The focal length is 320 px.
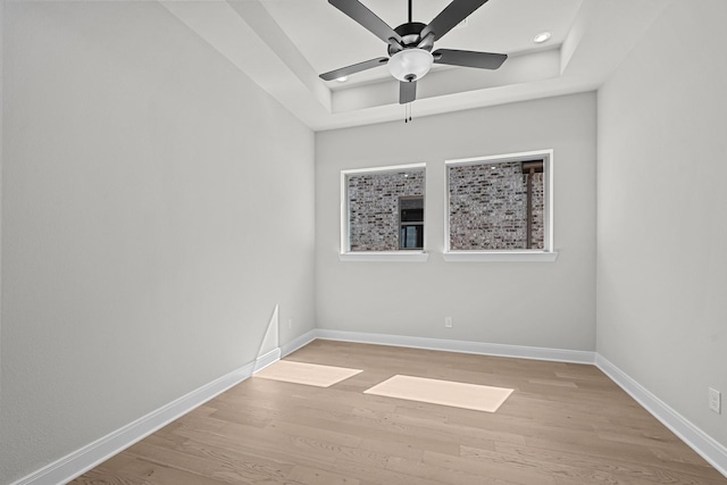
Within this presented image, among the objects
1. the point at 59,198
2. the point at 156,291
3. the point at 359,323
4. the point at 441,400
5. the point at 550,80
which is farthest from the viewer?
the point at 359,323

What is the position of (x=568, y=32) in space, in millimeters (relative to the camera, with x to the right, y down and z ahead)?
(1717, -1760, 2654)

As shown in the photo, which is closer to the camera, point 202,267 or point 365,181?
point 202,267

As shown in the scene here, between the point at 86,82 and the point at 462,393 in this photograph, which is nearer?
the point at 86,82

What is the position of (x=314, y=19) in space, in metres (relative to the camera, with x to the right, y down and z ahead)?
(-0.39, -1.76, 2.51)

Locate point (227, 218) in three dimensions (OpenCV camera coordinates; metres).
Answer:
(-1.14, -0.20, 2.66)

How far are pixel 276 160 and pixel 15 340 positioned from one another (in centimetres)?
240

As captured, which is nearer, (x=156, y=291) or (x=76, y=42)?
(x=76, y=42)

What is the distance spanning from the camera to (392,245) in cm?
399

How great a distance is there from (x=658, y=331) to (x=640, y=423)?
2.06ft

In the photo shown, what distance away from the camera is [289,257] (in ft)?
11.7

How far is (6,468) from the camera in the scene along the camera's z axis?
1.39 metres

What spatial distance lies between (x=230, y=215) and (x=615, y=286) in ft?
11.1

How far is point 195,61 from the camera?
2336 millimetres

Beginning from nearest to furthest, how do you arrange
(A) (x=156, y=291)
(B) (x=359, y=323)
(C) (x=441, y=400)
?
(A) (x=156, y=291) → (C) (x=441, y=400) → (B) (x=359, y=323)

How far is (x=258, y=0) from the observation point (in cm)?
223

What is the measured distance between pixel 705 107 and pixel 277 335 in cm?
367

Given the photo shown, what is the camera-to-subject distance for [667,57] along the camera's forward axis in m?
2.07

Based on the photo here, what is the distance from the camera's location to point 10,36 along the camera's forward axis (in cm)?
140

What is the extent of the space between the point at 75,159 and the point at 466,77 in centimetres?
316

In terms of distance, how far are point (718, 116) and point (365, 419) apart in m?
2.70

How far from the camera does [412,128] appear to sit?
3756 millimetres

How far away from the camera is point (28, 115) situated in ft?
4.79
